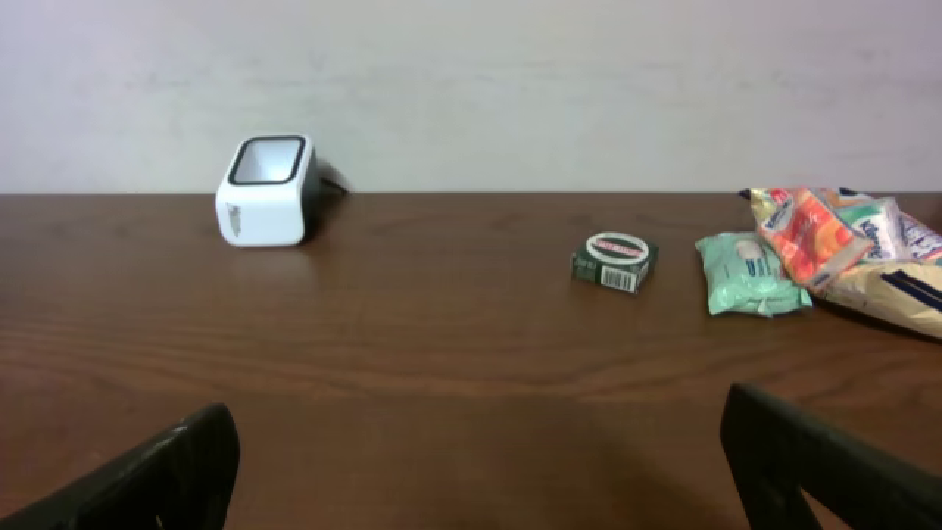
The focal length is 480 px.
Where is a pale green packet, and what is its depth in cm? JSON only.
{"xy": [751, 287], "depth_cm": 37.7}
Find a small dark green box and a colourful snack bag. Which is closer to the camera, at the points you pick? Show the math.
Small dark green box: at (613, 262), depth: about 42.5 cm
Colourful snack bag: at (819, 245), depth: about 35.8 cm
Comparison: 35.8 < 42.5
Closer to the camera: colourful snack bag
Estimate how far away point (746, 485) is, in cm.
8.7
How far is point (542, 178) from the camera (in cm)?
61.1
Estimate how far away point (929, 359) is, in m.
0.34
